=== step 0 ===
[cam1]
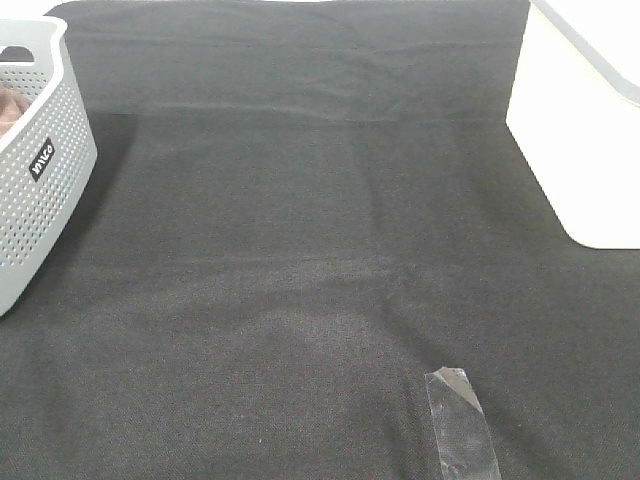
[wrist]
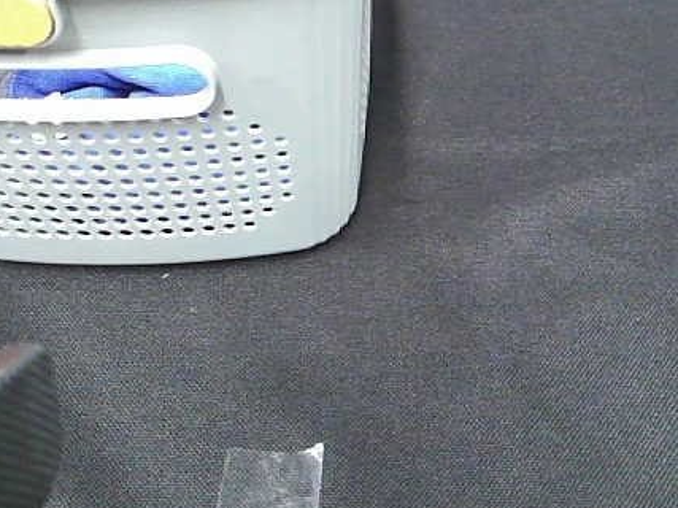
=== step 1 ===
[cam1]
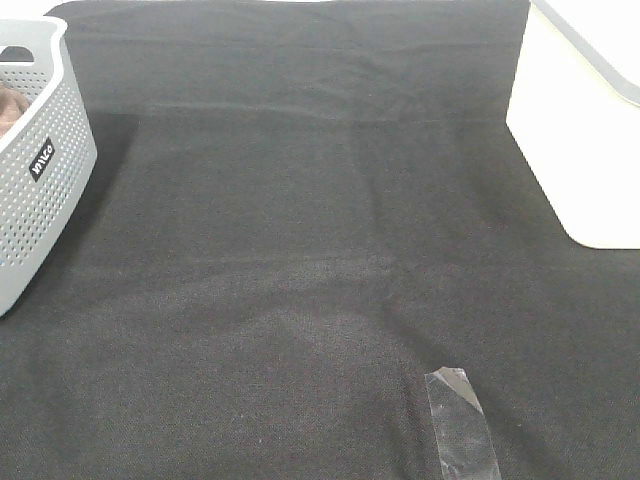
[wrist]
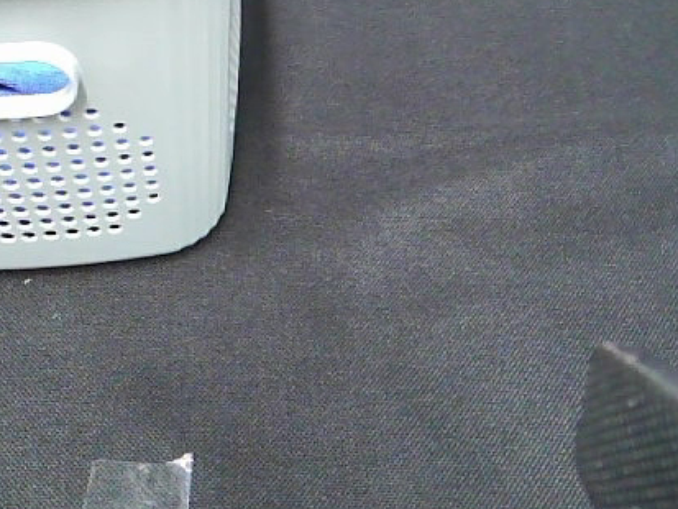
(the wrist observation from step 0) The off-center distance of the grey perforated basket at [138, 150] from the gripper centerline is 0.097 m left.
